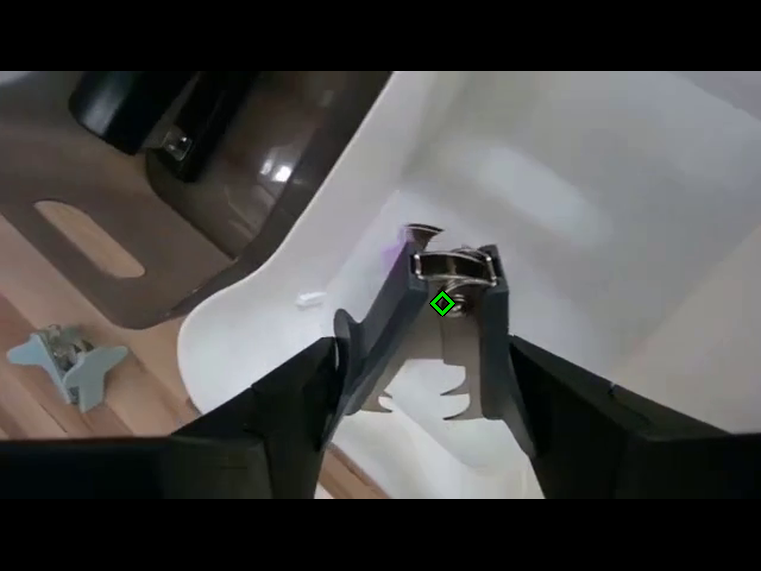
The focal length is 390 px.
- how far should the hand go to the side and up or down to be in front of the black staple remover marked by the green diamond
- Right by 0.1 cm; up by 2.3 cm.
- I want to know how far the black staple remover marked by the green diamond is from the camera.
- 8.2 cm.
